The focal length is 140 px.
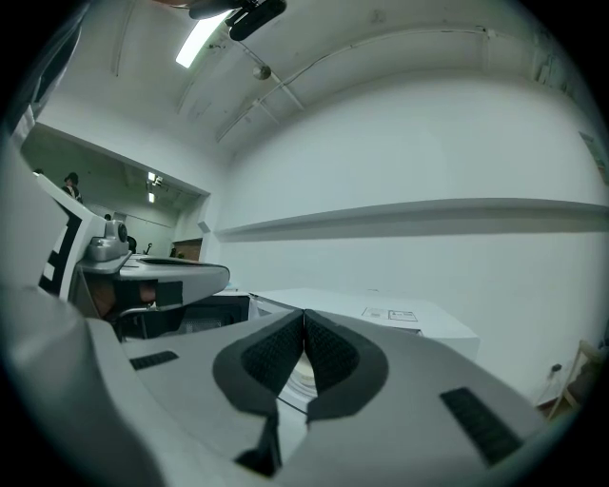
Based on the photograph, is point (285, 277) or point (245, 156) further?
point (245, 156)

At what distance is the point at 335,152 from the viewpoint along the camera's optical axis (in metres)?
0.960

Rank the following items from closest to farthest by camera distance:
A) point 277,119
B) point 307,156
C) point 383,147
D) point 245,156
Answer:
point 383,147, point 307,156, point 277,119, point 245,156

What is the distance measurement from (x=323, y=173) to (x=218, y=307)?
101.5 cm

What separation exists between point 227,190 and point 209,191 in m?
0.322

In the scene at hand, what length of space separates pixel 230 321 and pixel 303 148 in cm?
136.8

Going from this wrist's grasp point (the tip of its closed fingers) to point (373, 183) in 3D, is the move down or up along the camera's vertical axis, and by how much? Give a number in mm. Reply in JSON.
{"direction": "up", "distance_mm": 397}

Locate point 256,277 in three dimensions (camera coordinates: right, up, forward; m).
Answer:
(-0.488, -0.353, 1.373)

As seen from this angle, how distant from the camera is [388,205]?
2.319 ft

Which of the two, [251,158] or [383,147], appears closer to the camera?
[383,147]

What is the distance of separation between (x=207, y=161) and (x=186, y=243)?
2318mm

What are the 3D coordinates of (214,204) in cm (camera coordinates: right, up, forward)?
(-138.7, 58.3, 195.2)

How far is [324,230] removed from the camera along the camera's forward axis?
1.052m

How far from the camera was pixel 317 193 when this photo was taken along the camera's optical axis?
3.195 feet

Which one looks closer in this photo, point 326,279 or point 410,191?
point 410,191

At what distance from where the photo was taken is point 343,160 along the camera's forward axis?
0.905 m

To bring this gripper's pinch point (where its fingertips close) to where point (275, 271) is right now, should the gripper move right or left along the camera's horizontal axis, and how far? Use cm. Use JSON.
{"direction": "left", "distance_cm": 25.6}

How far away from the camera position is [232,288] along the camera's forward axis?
145.7 centimetres

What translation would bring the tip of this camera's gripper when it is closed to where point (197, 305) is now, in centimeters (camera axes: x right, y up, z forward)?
(-19.3, -6.6, 11.1)

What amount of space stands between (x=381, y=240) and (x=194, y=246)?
330.6 cm

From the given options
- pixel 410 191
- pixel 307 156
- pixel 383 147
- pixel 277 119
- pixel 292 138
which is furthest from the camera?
pixel 277 119

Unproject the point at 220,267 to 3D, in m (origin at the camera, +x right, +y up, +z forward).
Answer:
(-0.091, -0.028, 0.139)

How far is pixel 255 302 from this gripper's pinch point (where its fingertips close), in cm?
23.6

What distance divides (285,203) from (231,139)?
185.7 cm

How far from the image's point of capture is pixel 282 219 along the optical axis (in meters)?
1.137

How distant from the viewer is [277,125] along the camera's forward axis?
5.202 ft

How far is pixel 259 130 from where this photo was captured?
174.1 cm
